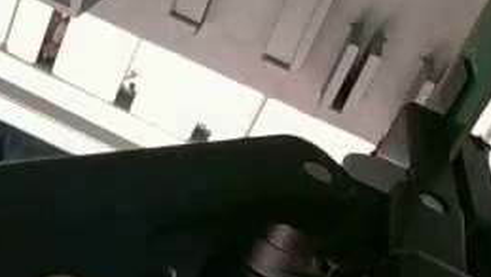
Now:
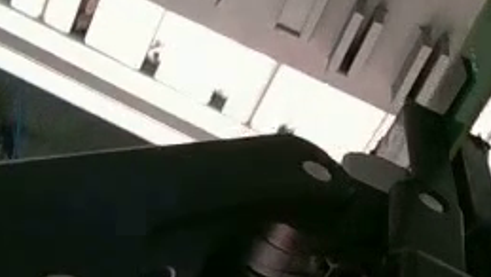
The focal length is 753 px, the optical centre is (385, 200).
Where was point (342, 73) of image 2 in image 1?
[336, 109]
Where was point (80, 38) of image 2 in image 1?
[47, 69]
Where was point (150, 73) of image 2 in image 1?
[125, 106]
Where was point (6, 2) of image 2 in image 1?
out of view
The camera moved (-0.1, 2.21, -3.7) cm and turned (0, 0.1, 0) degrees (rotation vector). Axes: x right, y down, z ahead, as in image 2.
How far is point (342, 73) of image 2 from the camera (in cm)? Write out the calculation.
Match in image 1: (336, 109)
Lens distortion: small
With the camera's turn undone = (336, 109) rotated by (0, -0.1, 0) degrees = (335, 109)
Shift in y = 109 - 73 = 36 px
Pixels from centre = 109 - 200 = -91 px
Depth = (focal length × move down - pixels from centre × move ahead) / shift = (753 × 2.21 - (-91) × (-3.7)) / 36 = (1664.13 - 336.7) / 36 = 1327.43 / 36 = 36.9 cm
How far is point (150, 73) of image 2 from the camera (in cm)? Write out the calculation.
Match in image 1: (125, 106)
Lens distortion: small
With the camera's turn undone = (125, 106) rotated by (0, -0.1, 0) degrees = (124, 106)
Shift in y = 106 - 73 = 33 px
Pixels from centre = 106 - 200 = -94 px
Depth = (focal length × move down - pixels from centre × move ahead) / shift = (753 × 2.21 - (-94) × (-3.7)) / 33 = (1664.13 - 347.8) / 33 = 1316.33 / 33 = 39.9 cm
